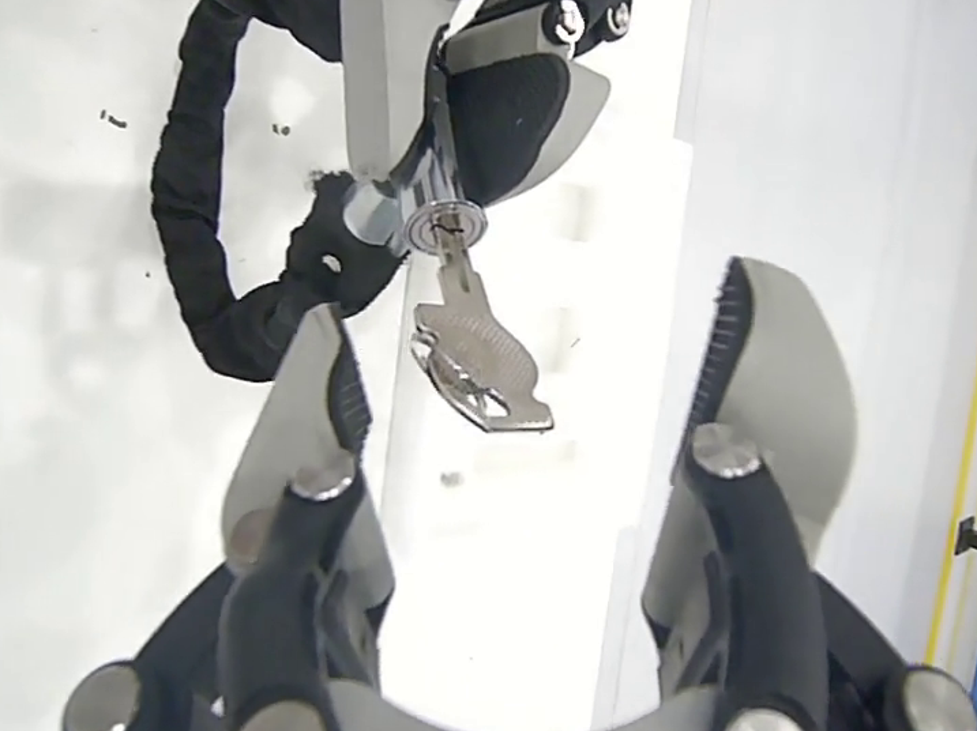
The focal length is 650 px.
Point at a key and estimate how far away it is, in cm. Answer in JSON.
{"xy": [481, 370], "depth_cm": 13.6}
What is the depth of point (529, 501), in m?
0.46
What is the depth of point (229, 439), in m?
0.37
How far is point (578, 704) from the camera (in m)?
0.57
